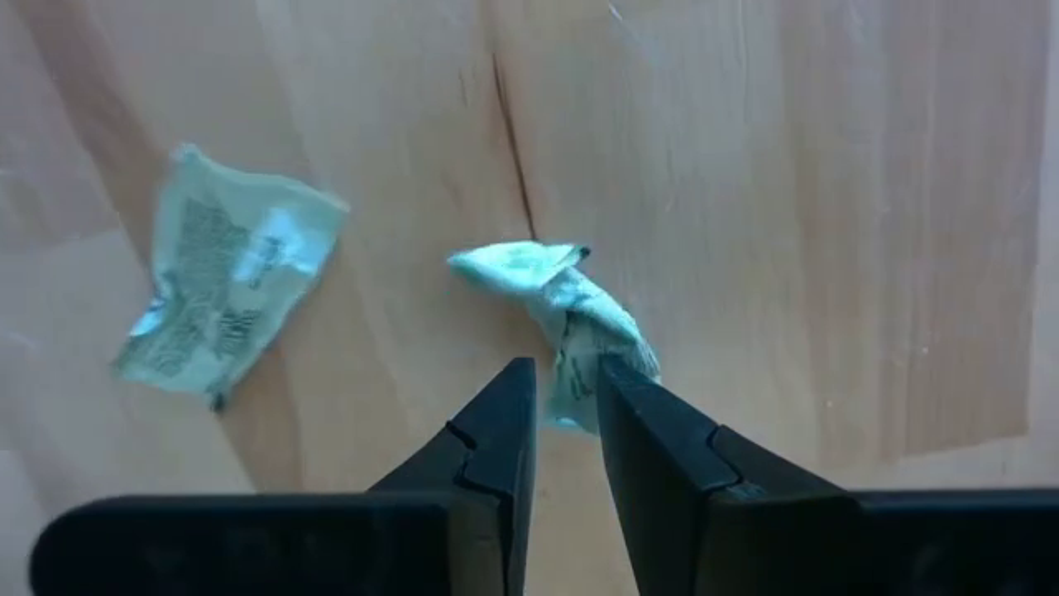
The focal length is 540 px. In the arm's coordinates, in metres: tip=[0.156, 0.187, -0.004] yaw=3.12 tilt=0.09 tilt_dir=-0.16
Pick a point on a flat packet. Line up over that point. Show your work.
Flat packet: at (224, 298)
Where the gripper would land: (578, 377)
Offset right in the image ~ -0.072 m
Offset up in the image ~ 0.015 m
Image right, in the arm's axes = (cos(yaw), sin(yaw)) = (cos(3.12), sin(3.12)) = (-1.000, 0.022)
Image up, in the arm's axes = (-sin(yaw), cos(yaw)) = (-0.022, -1.000)
Move = offset right * image right + offset up * image up = -0.072 * (-1.000, 0.022) + 0.015 * (-0.022, -1.000) = (0.072, -0.017) m
Target = tip + move = (0.156, 0.187) + (0.072, -0.017) = (0.228, 0.170) m
Distance to move = sqrt(0.072**2 + (-0.017)**2) = 0.074 m
Lined up already (within 0.02 m)? 0.074 >= 0.02, so no
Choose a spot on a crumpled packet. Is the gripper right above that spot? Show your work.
Crumpled packet: at (563, 307)
Where the gripper would land: (578, 377)
Offset right in the image ~ -0.003 m
Offset up in the image ~ 0.016 m
Image right, in the arm's axes = (cos(yaw), sin(yaw)) = (cos(3.12), sin(3.12)) = (-1.000, 0.022)
Image up, in the arm's axes = (-sin(yaw), cos(yaw)) = (-0.022, -1.000)
Move = offset right * image right + offset up * image up = -0.003 * (-1.000, 0.022) + 0.016 * (-0.022, -1.000) = (0.003, -0.016) m
Target = tip + move = (0.156, 0.187) + (0.003, -0.016) = (0.159, 0.171) m
Distance to move = sqrt(0.003**2 + (-0.016)**2) = 0.016 m
Lined up (within 0.02 m)? 0.016 < 0.02, so yes
